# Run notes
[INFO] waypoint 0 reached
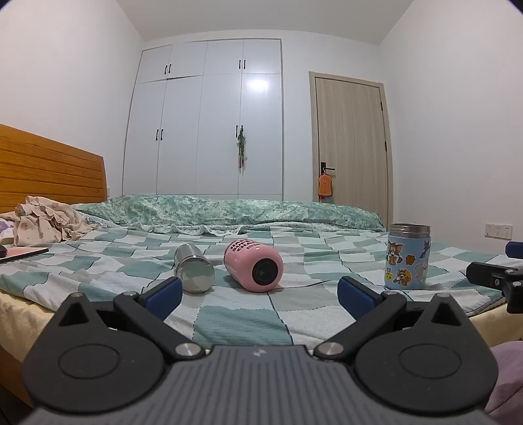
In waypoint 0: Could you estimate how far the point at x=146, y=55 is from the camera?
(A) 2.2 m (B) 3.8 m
(A) 2.2 m
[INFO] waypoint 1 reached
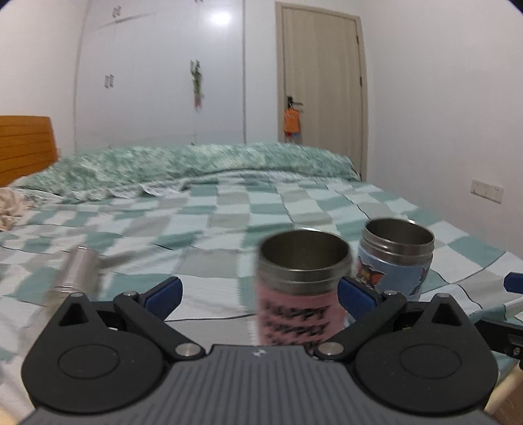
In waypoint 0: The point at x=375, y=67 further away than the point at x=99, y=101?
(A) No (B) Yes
(B) Yes
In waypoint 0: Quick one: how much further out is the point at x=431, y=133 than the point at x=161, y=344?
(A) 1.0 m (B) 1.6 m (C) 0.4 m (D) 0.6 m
(B) 1.6 m
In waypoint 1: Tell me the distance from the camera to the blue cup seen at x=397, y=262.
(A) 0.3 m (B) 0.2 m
(B) 0.2 m
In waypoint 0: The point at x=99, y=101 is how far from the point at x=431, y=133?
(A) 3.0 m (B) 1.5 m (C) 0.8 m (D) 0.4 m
(A) 3.0 m
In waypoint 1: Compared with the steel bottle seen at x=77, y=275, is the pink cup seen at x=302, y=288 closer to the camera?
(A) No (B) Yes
(B) Yes
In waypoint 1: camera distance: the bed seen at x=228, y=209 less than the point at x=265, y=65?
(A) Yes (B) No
(A) Yes
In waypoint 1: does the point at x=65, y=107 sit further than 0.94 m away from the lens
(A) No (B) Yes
(B) Yes
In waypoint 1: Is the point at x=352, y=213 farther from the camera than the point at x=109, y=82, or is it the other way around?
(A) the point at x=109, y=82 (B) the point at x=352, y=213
(A) the point at x=109, y=82
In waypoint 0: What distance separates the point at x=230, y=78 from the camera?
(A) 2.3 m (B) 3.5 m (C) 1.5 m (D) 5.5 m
(A) 2.3 m
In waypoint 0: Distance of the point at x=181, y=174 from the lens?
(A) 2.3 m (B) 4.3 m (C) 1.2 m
(A) 2.3 m
